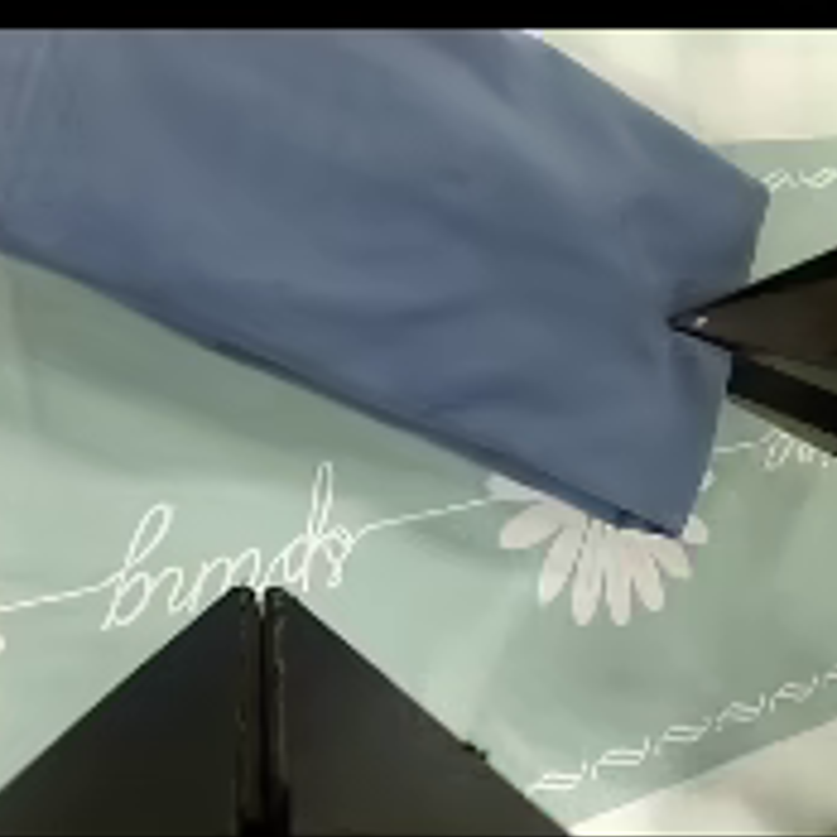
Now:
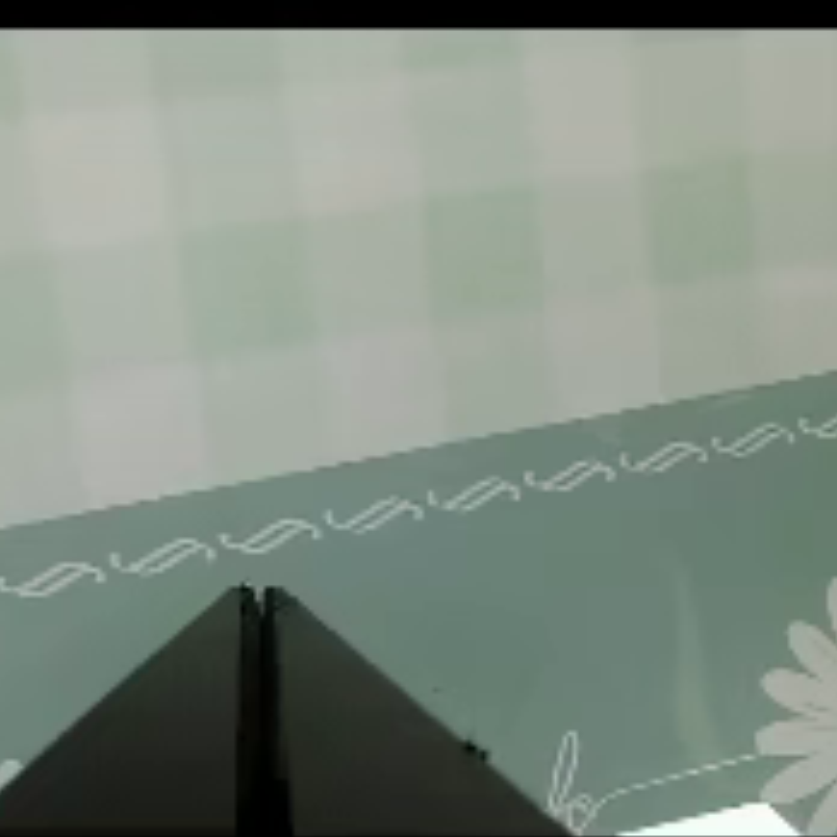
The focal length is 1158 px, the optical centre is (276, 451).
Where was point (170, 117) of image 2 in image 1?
out of view
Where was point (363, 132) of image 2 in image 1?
out of view
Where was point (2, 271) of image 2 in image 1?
out of view
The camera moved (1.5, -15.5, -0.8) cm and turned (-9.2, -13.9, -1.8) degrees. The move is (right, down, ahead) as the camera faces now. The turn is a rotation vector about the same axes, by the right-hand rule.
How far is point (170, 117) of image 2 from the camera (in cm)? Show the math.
Match in image 1: out of view, so can't triangulate
Estimated depth ≈ 34.3 cm
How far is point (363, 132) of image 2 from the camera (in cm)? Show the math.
Match in image 1: out of view, so can't triangulate
Estimated depth ≈ 35.7 cm
